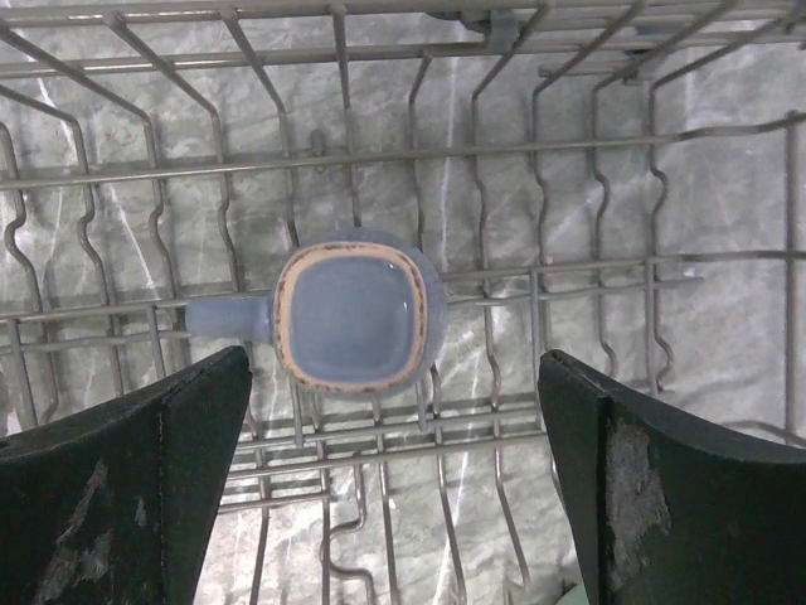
1. If only the left half of the picture were blacked out, would the dish rack located at x=605, y=151 be mostly blacked out too?
no
2. If I add a logo on one half, which half keeps it off the part of the dish rack located at x=605, y=151, right or left?
left
